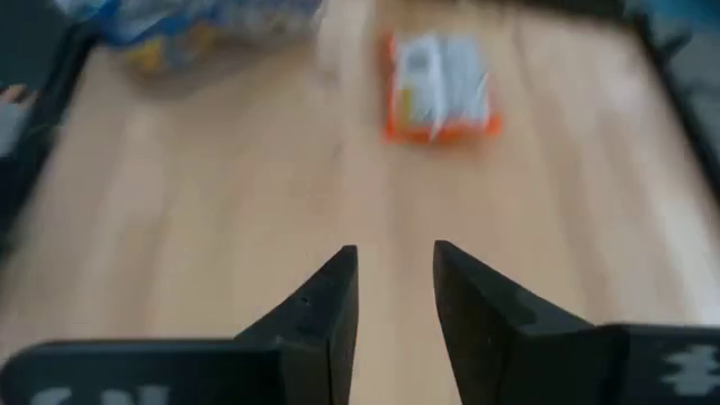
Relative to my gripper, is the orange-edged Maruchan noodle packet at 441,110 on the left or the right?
Right, that's it.

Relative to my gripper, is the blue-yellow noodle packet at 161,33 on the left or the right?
Left, that's it.

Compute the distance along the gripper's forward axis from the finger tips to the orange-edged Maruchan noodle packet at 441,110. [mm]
Something like 278 millimeters.

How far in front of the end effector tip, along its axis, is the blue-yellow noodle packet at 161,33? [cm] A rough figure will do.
Around 24 centimeters forward.

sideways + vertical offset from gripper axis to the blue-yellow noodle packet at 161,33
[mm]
Move the gripper 175 millimeters left and 82 millimeters up.

